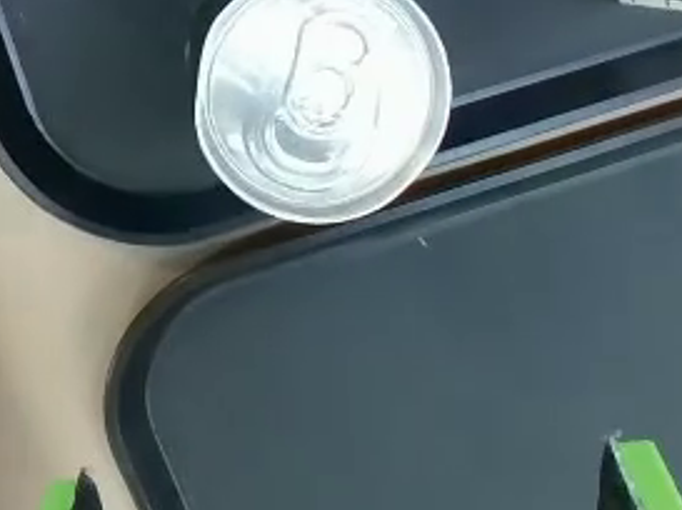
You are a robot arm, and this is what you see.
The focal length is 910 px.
1. Tell me how far into the scene the can at (326, 88) sits, measured from the camera. Use a full sentence.
The distance between the lens and the can at (326, 88) is 174mm.
2. Which is the closer of the two, the point at (443, 498) or the point at (63, 253)? Use a full sentence.
For the point at (443, 498) versus the point at (63, 253), closer to the camera is the point at (63, 253).
3. Depth-wise, how much farther is the point at (450, 506) than the point at (306, 98)? Use a full sentence.
With the point at (306, 98) set to zero depth, the point at (450, 506) sits at 178mm.
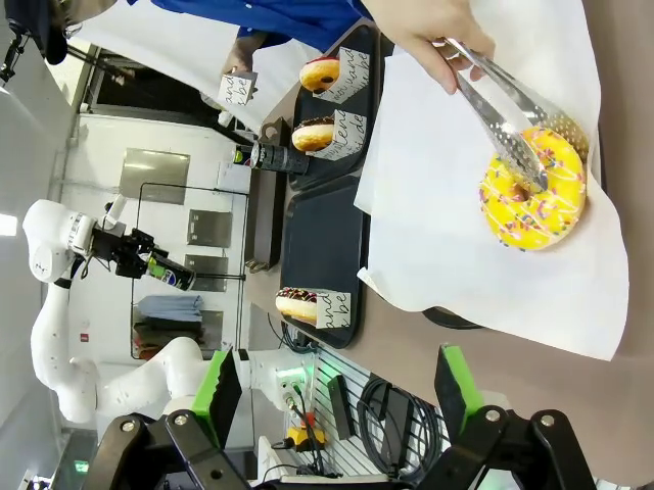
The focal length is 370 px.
4. Tell me how far into the scene the yellow donut at (531, 200) sits, measured from the camera. Use a full sentence.
The distance between the lens and the yellow donut at (531, 200) is 235mm.
5. Which is the closer of the two, the point at (556, 455) or the point at (83, 215)? Use a full sentence.
For the point at (556, 455) versus the point at (83, 215), closer to the camera is the point at (556, 455).
6. Depth-wise, how much farther is the point at (193, 99) than the point at (345, 182)? Use a full sentence.
With the point at (345, 182) set to zero depth, the point at (193, 99) sits at 3232mm.
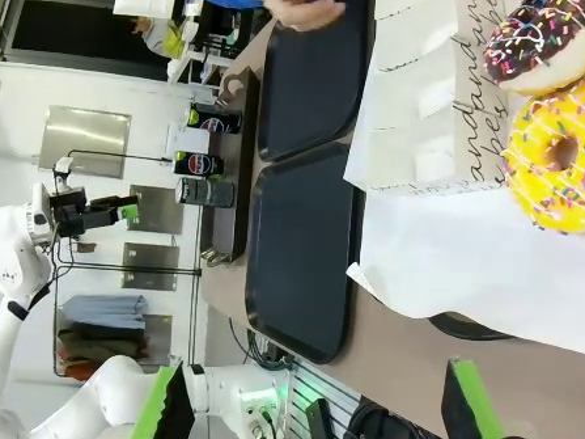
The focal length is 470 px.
7. Tell me how far into the scene the yellow donut at (568, 155) sits, measured from the camera. Use a full sentence.
The distance between the lens and the yellow donut at (568, 155) is 242mm.
8. Which is the closer of the two, the point at (148, 168) or the point at (246, 138)? Use a full sentence.
For the point at (148, 168) versus the point at (246, 138), closer to the camera is the point at (246, 138).
9. Depth-wise, how much farther is the point at (72, 93) than the point at (558, 180)? Use a full sentence.
With the point at (558, 180) set to zero depth, the point at (72, 93) sits at 3489mm.
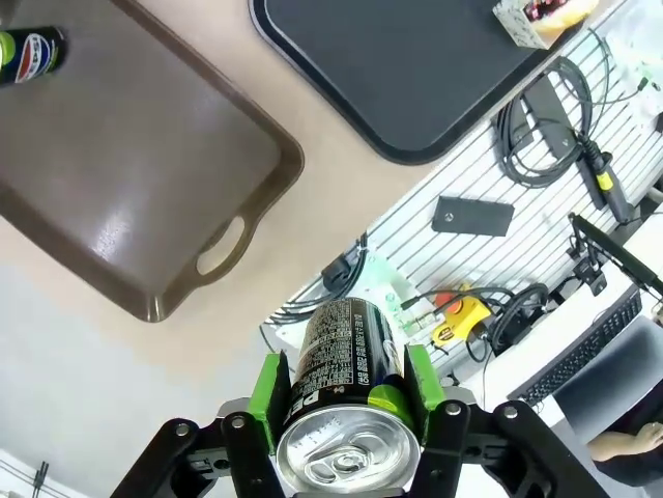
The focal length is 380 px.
10. Tell me how far into the scene the can at (347, 363) sits, measured from the camera. Use a full sentence.
The distance between the lens and the can at (347, 363) is 141mm.
11. Which is the closer of the two, the point at (104, 314) or the point at (134, 213)? Use a full sentence.
For the point at (104, 314) versus the point at (134, 213), closer to the camera is the point at (134, 213).
12. Depth-wise, how much farther is the point at (60, 460) than the point at (621, 142)? Use a full sentence.
With the point at (621, 142) set to zero depth, the point at (60, 460) sits at 1149mm.
